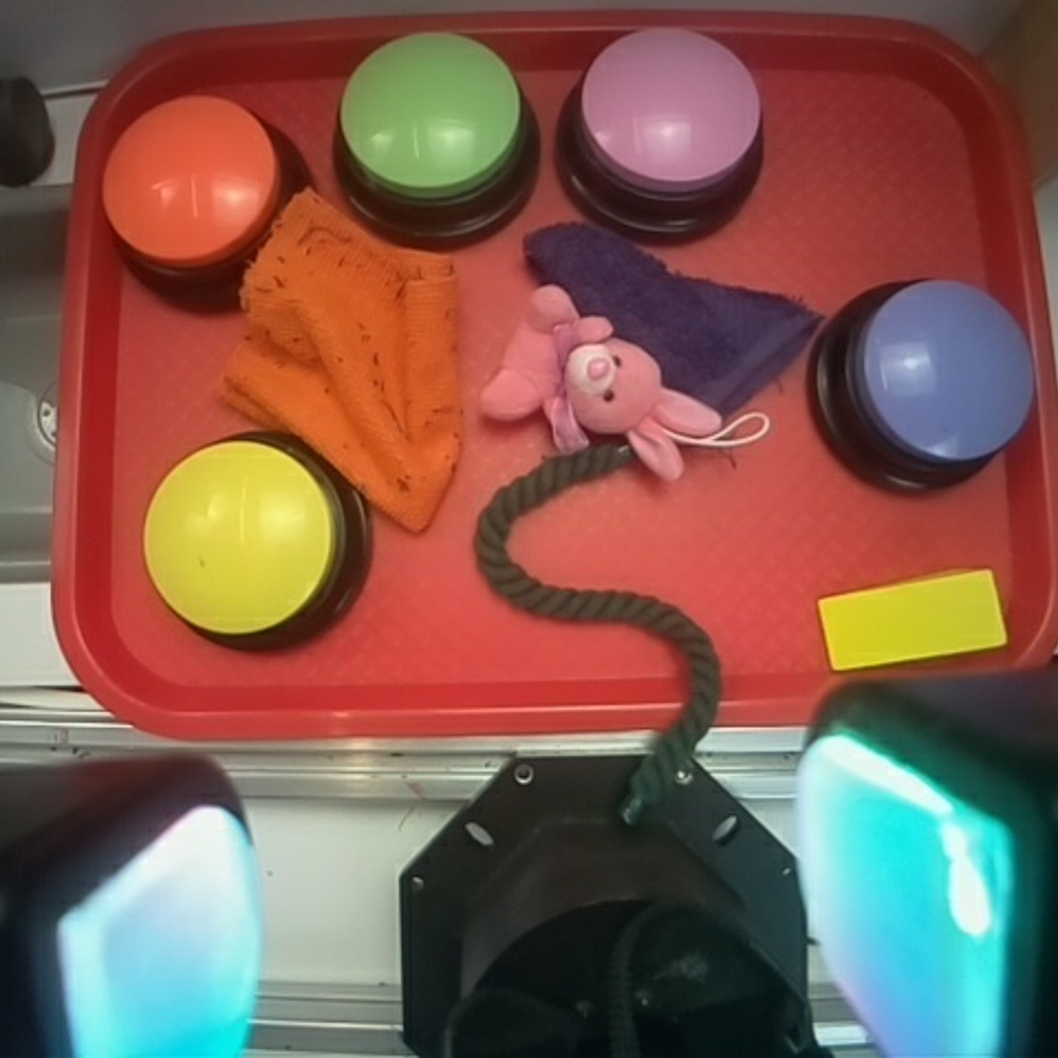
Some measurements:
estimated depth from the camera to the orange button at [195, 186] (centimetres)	27.1
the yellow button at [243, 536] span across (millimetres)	70
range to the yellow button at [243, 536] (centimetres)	25.9
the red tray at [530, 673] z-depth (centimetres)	29.4
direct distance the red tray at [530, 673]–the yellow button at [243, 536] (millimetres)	122
